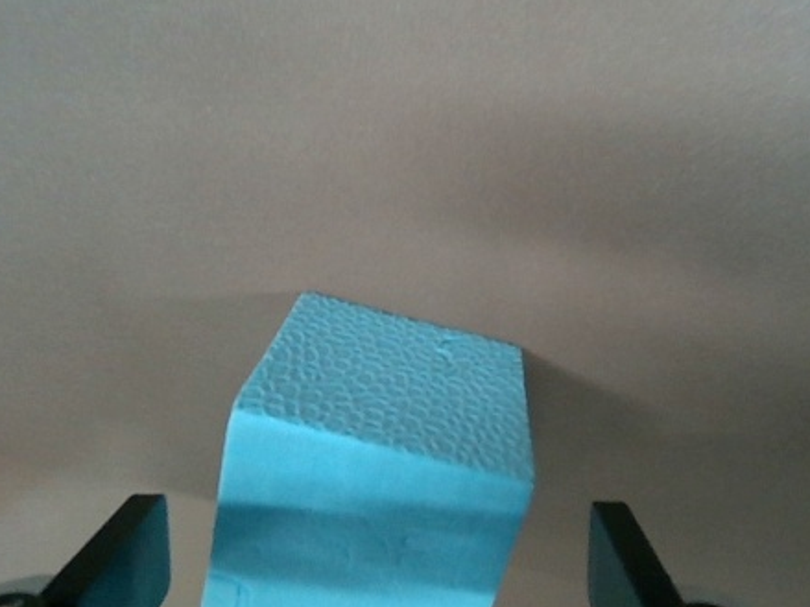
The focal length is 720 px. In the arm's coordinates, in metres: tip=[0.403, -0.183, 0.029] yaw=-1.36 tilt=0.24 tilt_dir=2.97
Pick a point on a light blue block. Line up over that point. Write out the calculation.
Light blue block: pixel (371, 500)
Where the gripper would land: (379, 536)
Gap right in the image: about 0.003 m
Gap up in the image: about 0.026 m
Image right, in the arm's axes = (cos(yaw), sin(yaw)) = (cos(-1.36), sin(-1.36)) = (0.209, -0.978)
Image up, in the arm's axes = (-sin(yaw), cos(yaw)) = (0.978, 0.209)
Move = gap right * image right + gap up * image up = 0.003 * (0.209, -0.978) + 0.026 * (0.978, 0.209) = (0.026, 0.002) m
Goal = tip + move = (0.403, -0.183) + (0.026, 0.002) = (0.429, -0.181) m
Distance to move = sqrt(0.026^2 + 0.002^2) = 0.026 m
Lined up before moving (within 0.02 m)? 0.026 >= 0.02, so no
